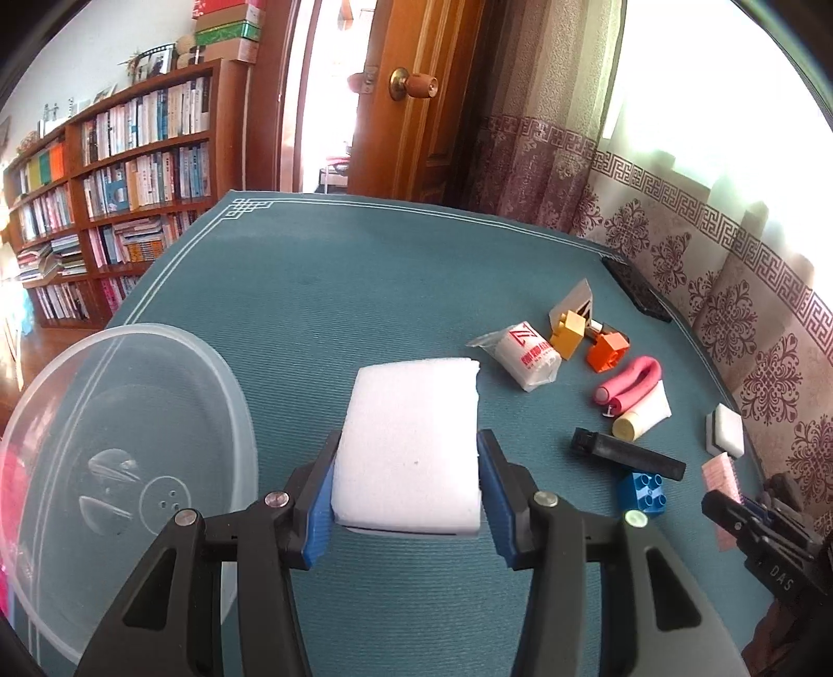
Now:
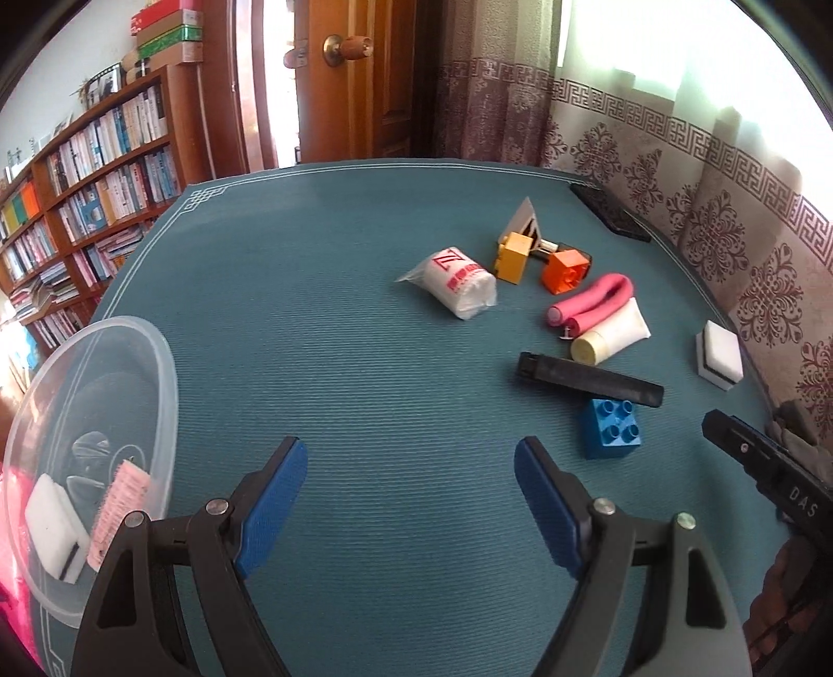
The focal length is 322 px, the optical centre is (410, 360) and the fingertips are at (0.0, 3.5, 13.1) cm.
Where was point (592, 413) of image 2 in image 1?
[632, 484]
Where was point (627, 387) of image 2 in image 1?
[659, 463]
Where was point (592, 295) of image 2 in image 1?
[628, 376]
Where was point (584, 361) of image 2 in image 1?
[626, 439]
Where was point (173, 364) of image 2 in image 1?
[243, 398]
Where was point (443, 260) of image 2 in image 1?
[519, 334]
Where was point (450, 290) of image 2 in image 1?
[523, 365]
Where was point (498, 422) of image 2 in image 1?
[556, 489]
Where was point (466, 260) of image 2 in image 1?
[538, 337]
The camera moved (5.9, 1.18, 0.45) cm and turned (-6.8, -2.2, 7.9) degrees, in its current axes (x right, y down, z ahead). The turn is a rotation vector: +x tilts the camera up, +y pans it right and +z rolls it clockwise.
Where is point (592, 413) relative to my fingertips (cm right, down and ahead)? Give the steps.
Match in image 1: (632, 484)
Lens distortion: too large to triangulate
Depth ≈ 16.8 cm
Right of the camera ≈ 10.8 cm
Down from the camera ≈ 3.2 cm
From the fingertips = (right, down, depth) - fingertips = (10.8, 3.2, 16.8) - (0.0, 3.5, 13.1) = (10.8, -0.3, 3.7) cm
Would the fingertips close on that exact spot? no
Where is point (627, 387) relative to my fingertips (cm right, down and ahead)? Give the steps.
Match in image 1: (659, 463)
Lens distortion: too large to triangulate
Depth ≈ 16.5 cm
Right of the camera ≈ 13.3 cm
Down from the camera ≈ 1.7 cm
From the fingertips = (right, down, depth) - fingertips = (13.3, 1.7, 16.5) - (0.0, 3.5, 13.1) = (13.3, -1.8, 3.4) cm
Would the fingertips close on that exact spot? no
